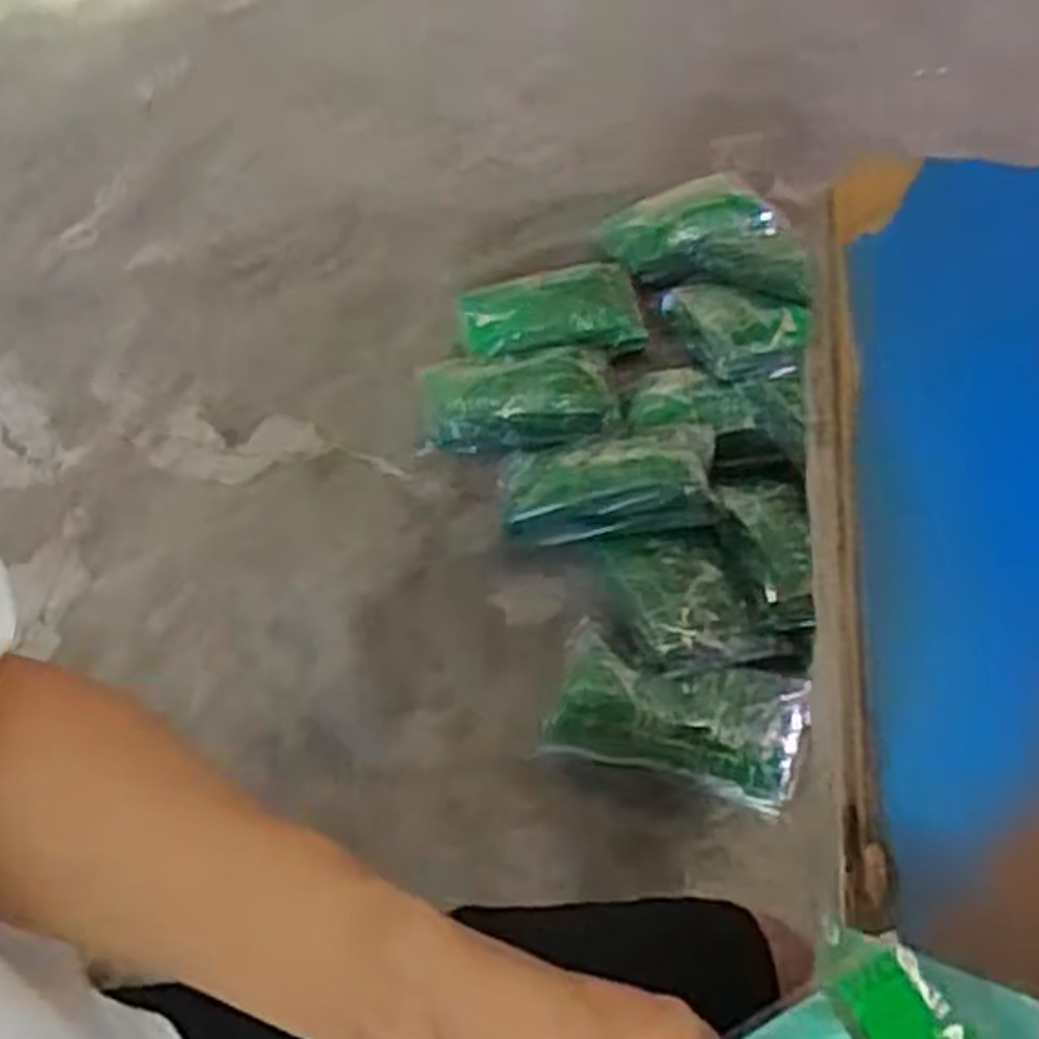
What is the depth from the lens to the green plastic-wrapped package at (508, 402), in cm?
146.9
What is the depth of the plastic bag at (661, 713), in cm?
115.0
